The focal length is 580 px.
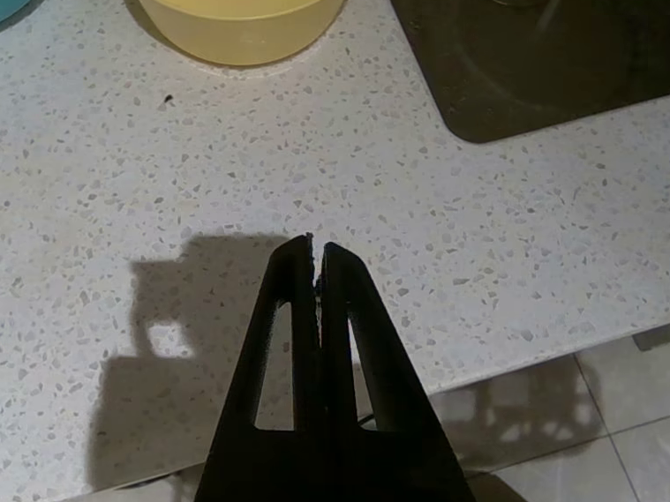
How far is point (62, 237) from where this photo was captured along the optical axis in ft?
0.795

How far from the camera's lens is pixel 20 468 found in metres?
0.205

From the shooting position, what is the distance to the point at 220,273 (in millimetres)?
247

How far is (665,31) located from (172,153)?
25.4 cm

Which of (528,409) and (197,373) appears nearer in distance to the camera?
(197,373)

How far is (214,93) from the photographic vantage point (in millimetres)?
282

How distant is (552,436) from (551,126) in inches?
34.60

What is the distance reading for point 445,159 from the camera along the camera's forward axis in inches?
11.20

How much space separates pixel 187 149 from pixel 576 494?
3.259 ft

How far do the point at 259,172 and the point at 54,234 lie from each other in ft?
0.320

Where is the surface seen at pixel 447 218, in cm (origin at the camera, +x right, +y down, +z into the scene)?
(5.0, -1.5, 27.4)

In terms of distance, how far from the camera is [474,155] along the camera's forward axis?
285 mm

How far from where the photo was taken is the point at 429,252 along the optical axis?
0.265 metres

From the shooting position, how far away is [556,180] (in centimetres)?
28.8

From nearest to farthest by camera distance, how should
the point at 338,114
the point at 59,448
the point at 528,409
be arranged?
the point at 59,448 → the point at 338,114 → the point at 528,409

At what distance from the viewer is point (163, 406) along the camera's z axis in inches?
8.73

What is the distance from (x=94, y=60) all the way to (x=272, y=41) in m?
0.092

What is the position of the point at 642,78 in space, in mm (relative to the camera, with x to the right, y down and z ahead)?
(148, -84, 307)

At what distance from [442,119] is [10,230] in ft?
0.682

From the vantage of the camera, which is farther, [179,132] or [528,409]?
[528,409]

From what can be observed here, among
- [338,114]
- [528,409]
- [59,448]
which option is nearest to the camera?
[59,448]

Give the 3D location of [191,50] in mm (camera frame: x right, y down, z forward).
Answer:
(-69, -96, 273)
